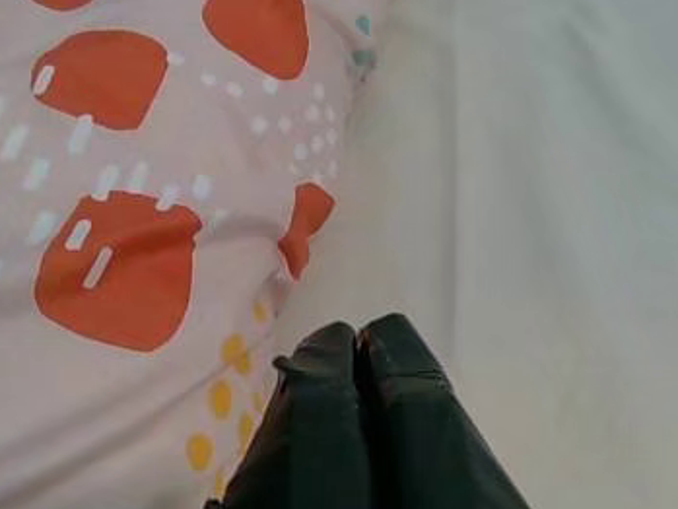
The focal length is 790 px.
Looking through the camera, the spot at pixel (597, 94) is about 49.5 cm away.
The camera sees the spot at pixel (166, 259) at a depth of 30.9 cm.
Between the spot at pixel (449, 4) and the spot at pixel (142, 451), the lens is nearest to the spot at pixel (142, 451).
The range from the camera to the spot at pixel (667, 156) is 46.3 cm.
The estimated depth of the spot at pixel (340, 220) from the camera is 44.8 cm.
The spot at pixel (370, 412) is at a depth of 8.1 cm.
